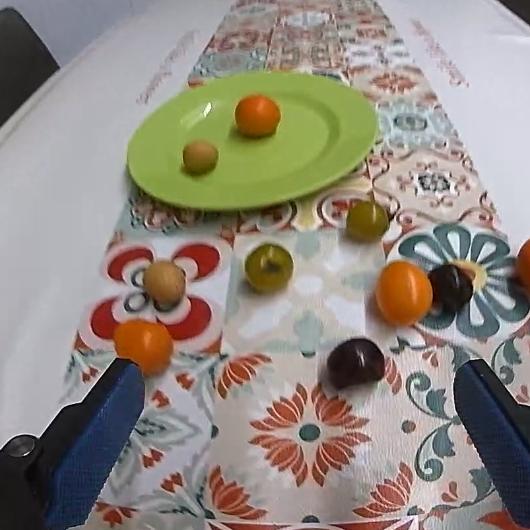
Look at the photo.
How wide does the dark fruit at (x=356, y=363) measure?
28 mm
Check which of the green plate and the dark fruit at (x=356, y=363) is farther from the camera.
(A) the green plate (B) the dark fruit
A
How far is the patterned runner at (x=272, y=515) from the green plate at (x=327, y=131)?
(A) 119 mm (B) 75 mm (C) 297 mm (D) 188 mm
C
